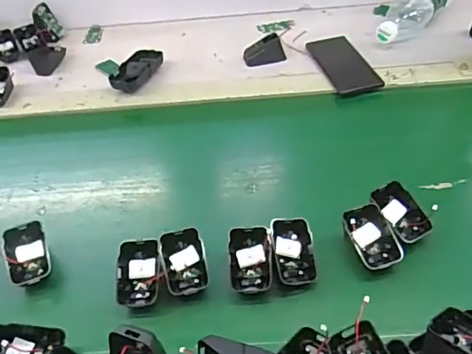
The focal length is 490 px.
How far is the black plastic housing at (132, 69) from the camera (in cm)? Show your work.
Edges: (117, 89), (157, 50)
Real size across the view: about 9.3 cm
Size in the image = sqrt((157 - 117)^2 + (89 - 50)^2) = 56 px
Distance = focal length * real size / size in the image = 490 * 9.3 / 56 = 81.4 cm
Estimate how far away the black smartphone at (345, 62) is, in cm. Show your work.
Edges: (305, 44), (384, 85)
Real size across the view: about 14.4 cm
Size in the image = sqrt((384 - 305)^2 + (85 - 44)^2) = 89 px
Distance = focal length * real size / size in the image = 490 * 14.4 / 89 = 79.3 cm
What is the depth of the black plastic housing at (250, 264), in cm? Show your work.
Edges: (249, 227), (251, 293)
Real size across the view: about 6.9 cm
Size in the image = sqrt((251 - 249)^2 + (293 - 227)^2) = 66 px
Distance = focal length * real size / size in the image = 490 * 6.9 / 66 = 51.2 cm
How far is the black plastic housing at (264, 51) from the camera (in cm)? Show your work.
Edges: (243, 59), (282, 45)
Real size across the view: about 6.9 cm
Size in the image = sqrt((282 - 243)^2 + (59 - 45)^2) = 41 px
Distance = focal length * real size / size in the image = 490 * 6.9 / 41 = 82.5 cm
